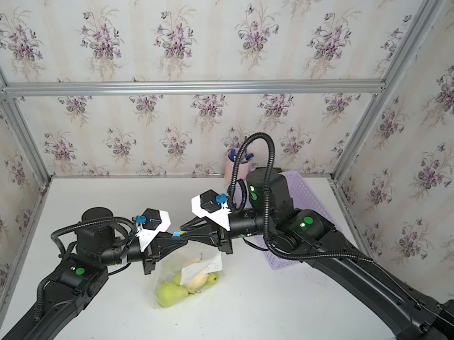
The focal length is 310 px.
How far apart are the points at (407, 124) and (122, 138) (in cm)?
91.7
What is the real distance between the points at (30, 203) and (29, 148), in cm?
20.4
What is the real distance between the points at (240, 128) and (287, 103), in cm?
17.5
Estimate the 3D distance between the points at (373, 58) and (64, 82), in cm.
95.3
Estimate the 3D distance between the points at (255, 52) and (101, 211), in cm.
68.9
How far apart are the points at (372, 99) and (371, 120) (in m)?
0.071
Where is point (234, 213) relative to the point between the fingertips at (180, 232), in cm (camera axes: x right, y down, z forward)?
10.2, -4.3, -6.4
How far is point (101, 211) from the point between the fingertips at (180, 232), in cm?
16.8
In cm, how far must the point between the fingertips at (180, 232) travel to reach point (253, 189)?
18.2
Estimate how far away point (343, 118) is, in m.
1.083
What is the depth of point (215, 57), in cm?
93.0
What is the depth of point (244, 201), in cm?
60.0
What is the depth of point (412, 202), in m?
0.896
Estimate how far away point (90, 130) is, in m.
1.108
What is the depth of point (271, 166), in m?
0.495
